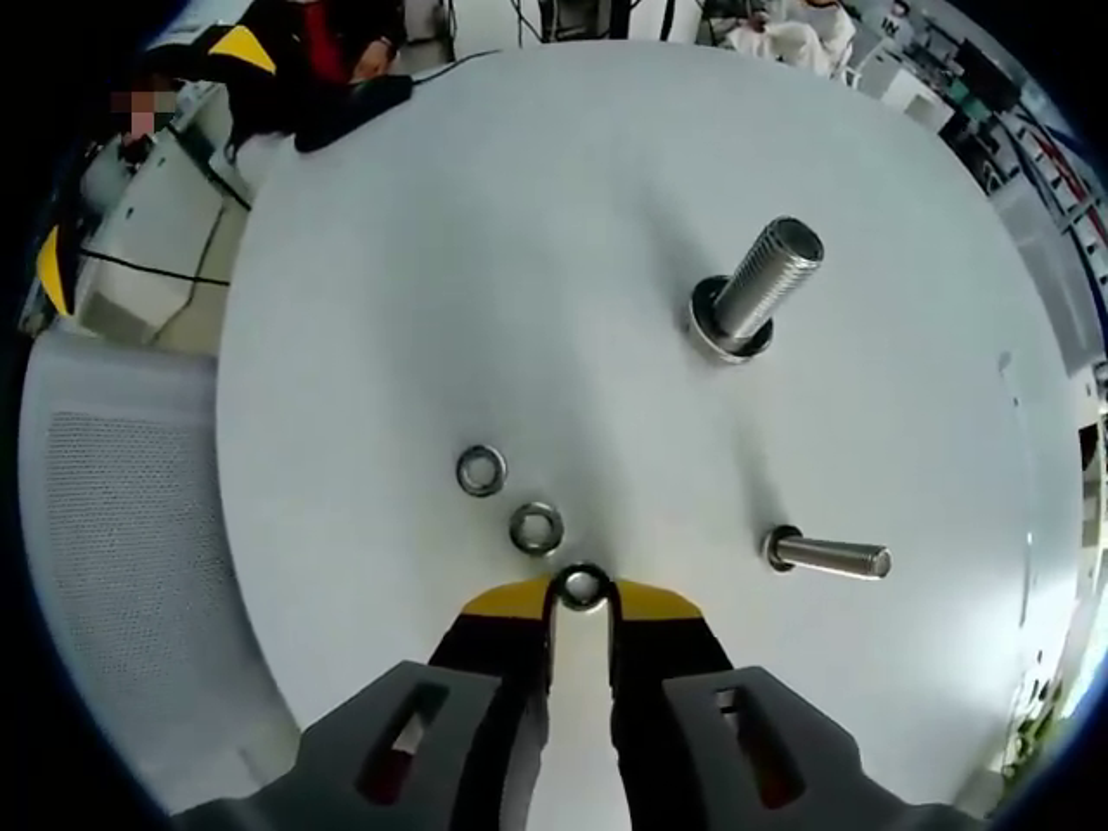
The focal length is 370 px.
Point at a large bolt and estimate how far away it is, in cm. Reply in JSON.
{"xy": [733, 310], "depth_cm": 11.4}
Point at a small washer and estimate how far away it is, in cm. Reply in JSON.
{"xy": [532, 515], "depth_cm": 13.2}
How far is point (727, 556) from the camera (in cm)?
12.7
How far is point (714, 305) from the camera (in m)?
0.13
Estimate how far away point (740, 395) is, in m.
0.14
